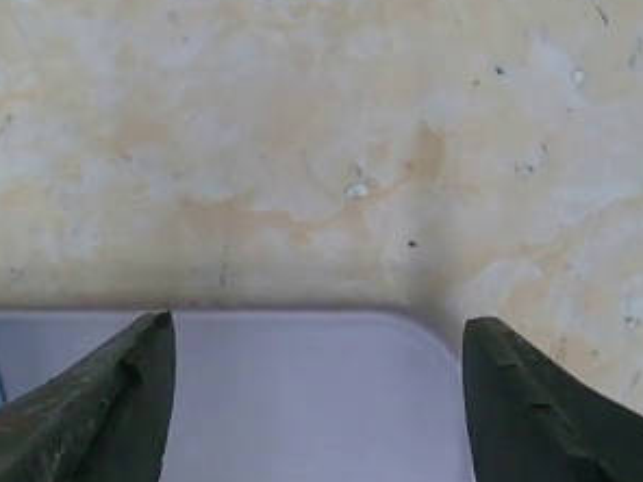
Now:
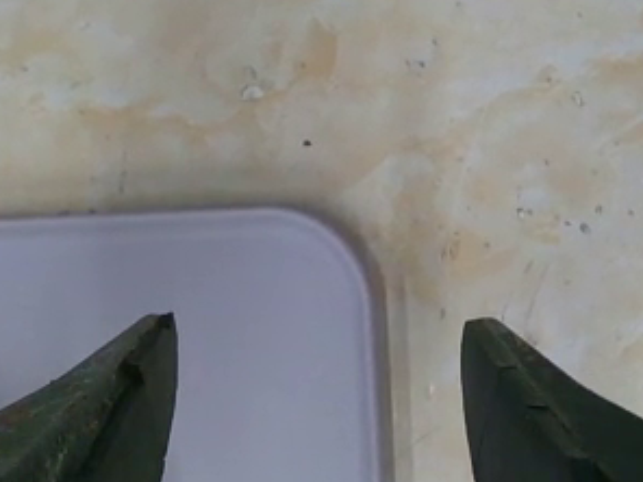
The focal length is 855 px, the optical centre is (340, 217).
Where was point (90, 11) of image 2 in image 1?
[195, 104]
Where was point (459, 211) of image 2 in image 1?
[566, 318]
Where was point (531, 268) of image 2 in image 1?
[639, 378]
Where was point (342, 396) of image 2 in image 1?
out of view
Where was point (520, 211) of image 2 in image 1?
[629, 321]
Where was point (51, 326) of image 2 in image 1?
hidden
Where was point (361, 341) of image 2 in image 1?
[464, 446]
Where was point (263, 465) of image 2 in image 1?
out of view
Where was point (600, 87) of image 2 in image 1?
out of view
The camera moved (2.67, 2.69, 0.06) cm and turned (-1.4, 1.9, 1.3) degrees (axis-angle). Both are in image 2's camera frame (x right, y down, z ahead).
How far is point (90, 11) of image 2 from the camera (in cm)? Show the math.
Same point in image 1: (195, 104)
Lens distortion: small
With the camera's turn undone = (195, 104) rotated by (1.4, -1.9, -1.3) degrees = (162, 86)
Disparity in y = 86 - 11 = 75 px
Pixels from centre = 86 - 217 = -131 px
Depth = (focal length * move down - pixels from centre * move ahead) / disparity = (855 * 2.69 - (-131) * 0.06) / 75 = (2299.95 - (-7.86)) / 75 = 2307.81 / 75 = 30.8 cm
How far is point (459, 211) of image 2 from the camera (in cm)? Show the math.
Same point in image 1: (566, 318)
Lens distortion: small
With the camera's turn undone = (566, 318) rotated by (1.4, -1.9, -1.3) degrees = (537, 291)
Disparity in y = 291 - 211 = 80 px
Pixels from centre = 291 - 217 = 74 px
Depth = (focal length * move down - pixels from centre * move ahead) / disparity = (855 * 2.69 - 74 * 0.06) / 80 = (2299.95 - 4.44) / 80 = 2295.51 / 80 = 28.7 cm
